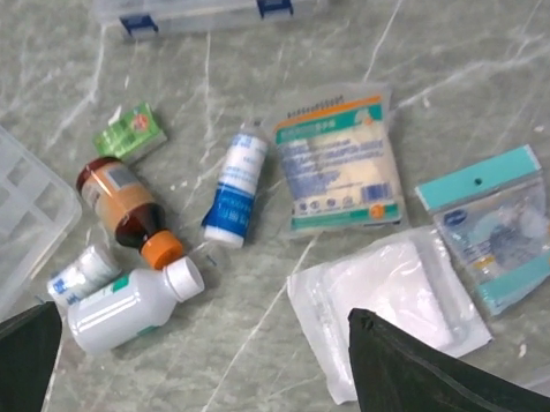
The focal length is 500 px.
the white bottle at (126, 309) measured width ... 4.4 centimeters
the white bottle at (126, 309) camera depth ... 36.2 centimeters
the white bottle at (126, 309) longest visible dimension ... 10.4 centimeters
